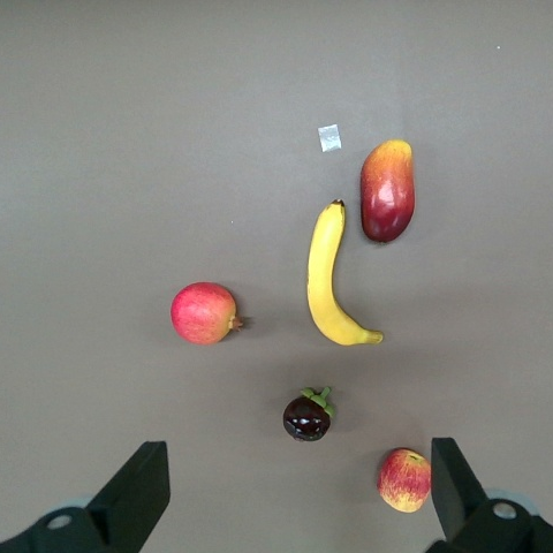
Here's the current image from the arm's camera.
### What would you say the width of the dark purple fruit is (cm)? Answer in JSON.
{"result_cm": 6.4}

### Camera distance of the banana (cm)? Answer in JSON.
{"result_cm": 55.8}

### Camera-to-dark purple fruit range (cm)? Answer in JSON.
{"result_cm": 56.2}

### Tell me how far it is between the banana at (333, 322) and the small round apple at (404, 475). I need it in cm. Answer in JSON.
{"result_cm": 21.6}

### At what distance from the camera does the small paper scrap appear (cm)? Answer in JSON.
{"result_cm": 55.6}

